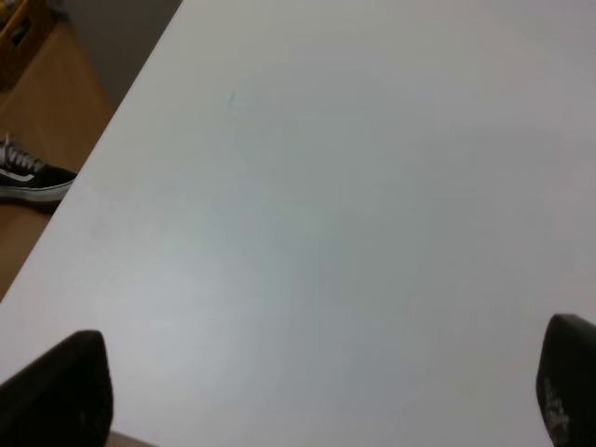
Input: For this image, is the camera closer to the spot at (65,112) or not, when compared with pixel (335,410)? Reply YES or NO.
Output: NO
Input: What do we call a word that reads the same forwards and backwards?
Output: It is called a palindrome.
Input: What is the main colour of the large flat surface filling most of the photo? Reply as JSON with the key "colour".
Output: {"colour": "white"}
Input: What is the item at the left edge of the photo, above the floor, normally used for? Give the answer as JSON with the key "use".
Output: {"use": "wearing on a foot"}
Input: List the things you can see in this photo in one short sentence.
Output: I can see a large, plain flat surface, part of a shoe, some brown floor and two dark gripper fingertips.
